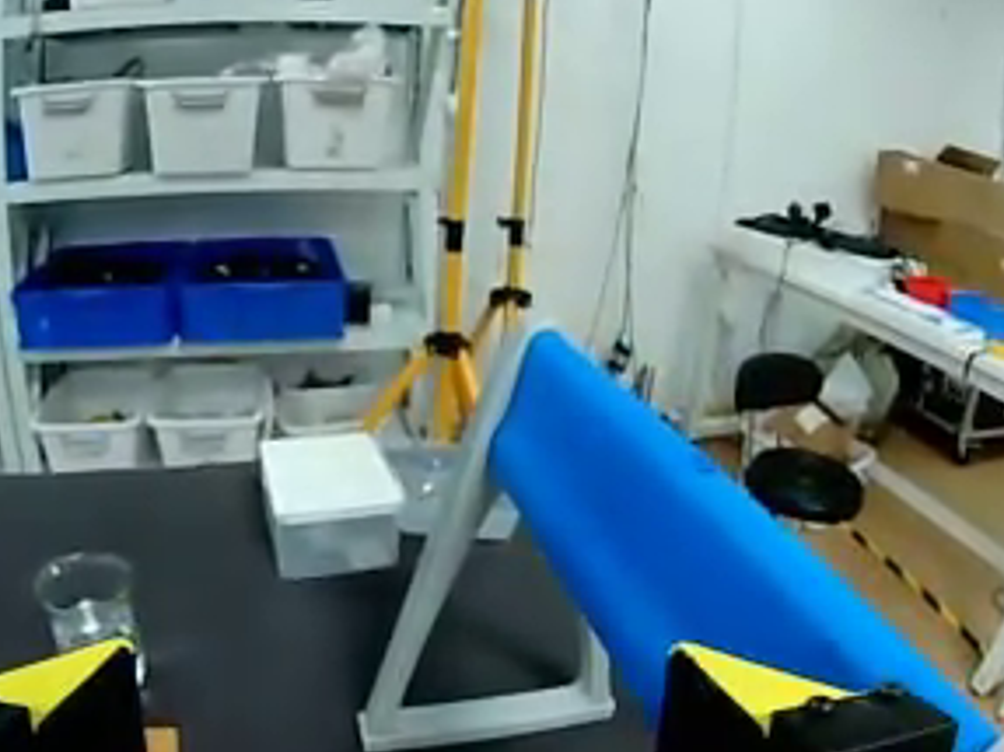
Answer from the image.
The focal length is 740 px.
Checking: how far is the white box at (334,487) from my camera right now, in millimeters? 595 millimeters
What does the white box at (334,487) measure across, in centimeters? 10.5 centimeters
